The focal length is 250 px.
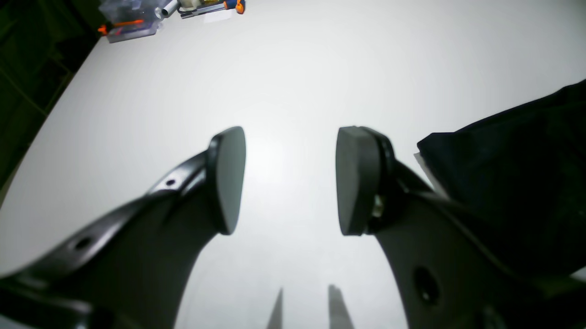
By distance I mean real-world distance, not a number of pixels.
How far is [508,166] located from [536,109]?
9.2 cm

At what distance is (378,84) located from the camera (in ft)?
1.149

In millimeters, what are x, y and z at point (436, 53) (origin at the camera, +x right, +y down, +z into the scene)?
(202, -166, 359)

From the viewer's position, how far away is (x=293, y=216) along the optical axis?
272mm

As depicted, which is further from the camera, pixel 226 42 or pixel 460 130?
pixel 226 42

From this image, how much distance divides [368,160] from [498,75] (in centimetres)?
35.1

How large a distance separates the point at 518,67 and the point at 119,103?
63.9 cm

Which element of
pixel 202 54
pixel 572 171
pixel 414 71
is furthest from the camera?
pixel 202 54

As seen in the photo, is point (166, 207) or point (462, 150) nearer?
point (166, 207)

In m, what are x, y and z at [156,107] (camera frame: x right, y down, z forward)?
(-0.248, -0.105, 0.434)

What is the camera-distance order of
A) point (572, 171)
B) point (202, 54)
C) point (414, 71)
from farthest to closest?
1. point (202, 54)
2. point (414, 71)
3. point (572, 171)

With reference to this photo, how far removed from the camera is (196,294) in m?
0.251

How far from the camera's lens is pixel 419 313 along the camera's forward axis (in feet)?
0.240

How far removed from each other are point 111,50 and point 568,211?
0.865 meters

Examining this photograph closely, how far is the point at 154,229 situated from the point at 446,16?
1.679 ft

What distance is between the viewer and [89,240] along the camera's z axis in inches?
2.16

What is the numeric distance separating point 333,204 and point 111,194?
1.016 ft

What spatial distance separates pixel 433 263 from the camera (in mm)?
67

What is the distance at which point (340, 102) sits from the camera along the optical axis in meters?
0.347

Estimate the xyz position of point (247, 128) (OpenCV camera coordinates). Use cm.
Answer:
(-7.2, -5.6, 35.8)

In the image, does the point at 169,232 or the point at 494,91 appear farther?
the point at 494,91

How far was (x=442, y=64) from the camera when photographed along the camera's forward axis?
34.5cm

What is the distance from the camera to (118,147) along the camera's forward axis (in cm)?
39.7
